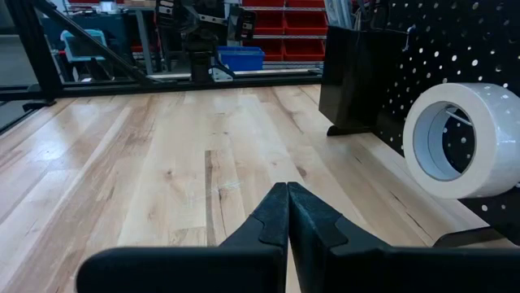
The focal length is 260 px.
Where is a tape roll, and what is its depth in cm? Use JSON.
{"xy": [486, 102], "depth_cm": 21.6}
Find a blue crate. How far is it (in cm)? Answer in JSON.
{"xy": [242, 58], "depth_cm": 263.4}
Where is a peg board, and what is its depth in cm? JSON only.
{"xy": [465, 39], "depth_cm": 27.4}
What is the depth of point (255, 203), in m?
0.32
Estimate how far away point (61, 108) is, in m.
0.59
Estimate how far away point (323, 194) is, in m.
0.34
